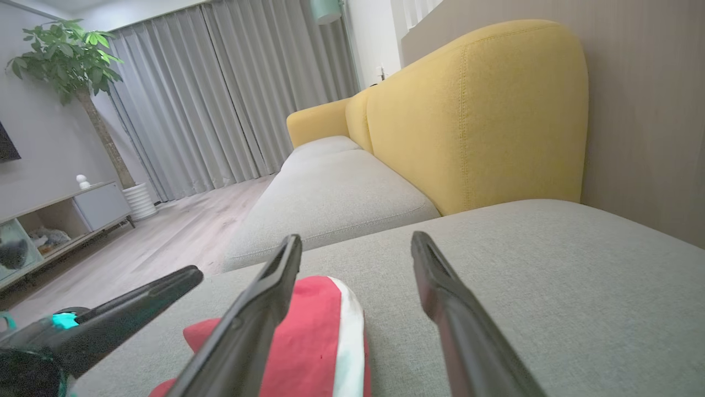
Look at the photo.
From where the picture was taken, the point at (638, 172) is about 50 centimetres away.
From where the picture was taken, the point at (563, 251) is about 32 centimetres away.
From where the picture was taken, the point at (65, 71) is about 231 centimetres away.
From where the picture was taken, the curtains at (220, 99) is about 330 centimetres away.
